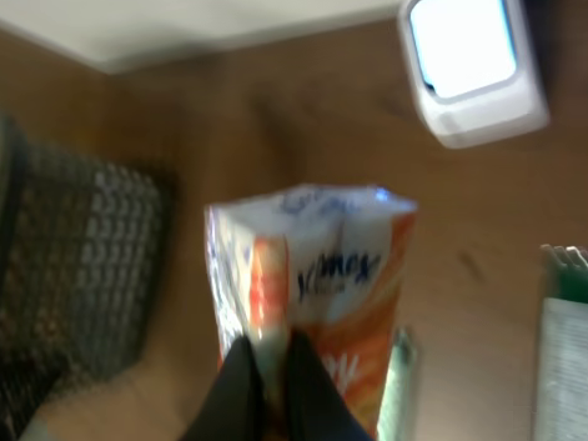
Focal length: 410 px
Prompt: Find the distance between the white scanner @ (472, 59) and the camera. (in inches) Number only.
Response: 13.4

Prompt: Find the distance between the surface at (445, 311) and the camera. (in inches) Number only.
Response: 15.9

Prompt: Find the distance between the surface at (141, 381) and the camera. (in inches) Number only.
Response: 26.6

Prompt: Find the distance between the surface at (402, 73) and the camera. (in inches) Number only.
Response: 18.0

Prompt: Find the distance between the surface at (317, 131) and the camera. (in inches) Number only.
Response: 20.4

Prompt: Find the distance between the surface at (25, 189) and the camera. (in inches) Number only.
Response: 17.3

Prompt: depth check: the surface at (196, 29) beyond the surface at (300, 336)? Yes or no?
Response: Yes.

